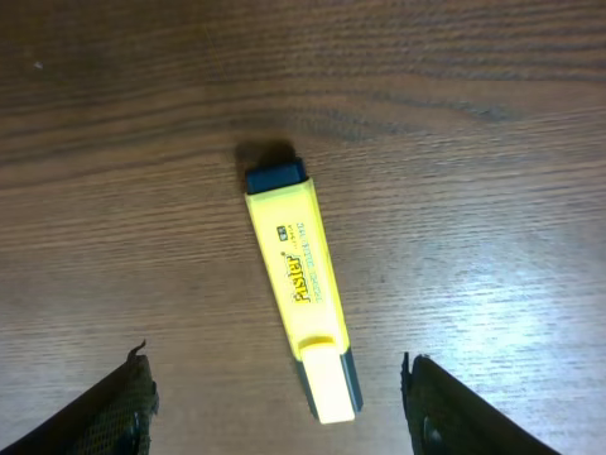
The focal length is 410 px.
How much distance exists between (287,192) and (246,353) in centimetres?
8.4

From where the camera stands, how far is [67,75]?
0.487 feet

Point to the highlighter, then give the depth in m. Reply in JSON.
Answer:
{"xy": [301, 271], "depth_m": 0.158}

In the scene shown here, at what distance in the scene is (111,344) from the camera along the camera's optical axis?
0.189m

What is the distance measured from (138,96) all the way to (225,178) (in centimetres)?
4.5

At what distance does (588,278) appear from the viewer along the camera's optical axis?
17.3 cm

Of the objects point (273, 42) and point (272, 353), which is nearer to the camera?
point (273, 42)

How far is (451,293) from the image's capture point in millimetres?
176

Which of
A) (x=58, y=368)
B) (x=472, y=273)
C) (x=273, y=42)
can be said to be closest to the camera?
(x=273, y=42)

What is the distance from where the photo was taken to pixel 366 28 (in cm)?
14.2

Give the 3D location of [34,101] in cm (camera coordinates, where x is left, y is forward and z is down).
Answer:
(10.4, 15.2, -4.9)

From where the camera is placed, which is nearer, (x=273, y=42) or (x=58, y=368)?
(x=273, y=42)

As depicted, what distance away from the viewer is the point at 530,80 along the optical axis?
0.483 feet

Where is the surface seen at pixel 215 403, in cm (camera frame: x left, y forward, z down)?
(4.3, 19.9, 8.7)

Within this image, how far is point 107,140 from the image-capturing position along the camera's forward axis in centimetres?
15.6

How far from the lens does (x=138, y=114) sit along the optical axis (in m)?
0.153

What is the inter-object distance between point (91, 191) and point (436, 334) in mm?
159

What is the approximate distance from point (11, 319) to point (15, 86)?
10.7 centimetres
